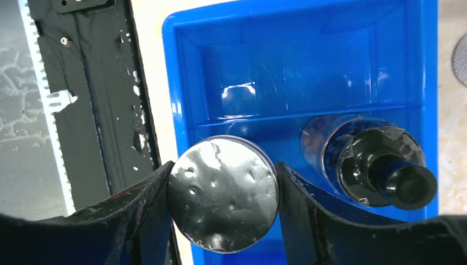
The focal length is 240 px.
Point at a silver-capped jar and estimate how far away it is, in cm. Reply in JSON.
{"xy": [223, 193], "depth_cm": 11.5}
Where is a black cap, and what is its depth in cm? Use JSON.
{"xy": [380, 166], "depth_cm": 13.1}
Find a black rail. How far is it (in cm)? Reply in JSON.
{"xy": [94, 83], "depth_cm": 28.3}
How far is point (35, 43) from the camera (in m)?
0.28
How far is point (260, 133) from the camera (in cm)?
26.9
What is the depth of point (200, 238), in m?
0.12
